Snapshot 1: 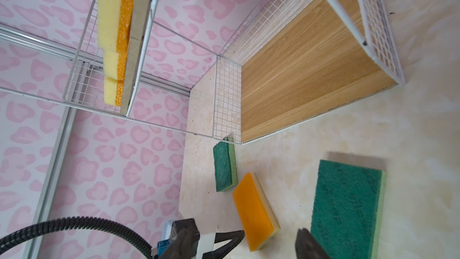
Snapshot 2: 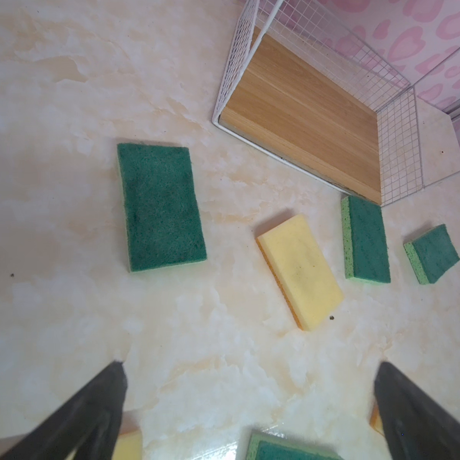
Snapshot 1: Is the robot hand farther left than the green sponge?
Yes

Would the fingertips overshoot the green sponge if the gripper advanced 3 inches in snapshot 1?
No

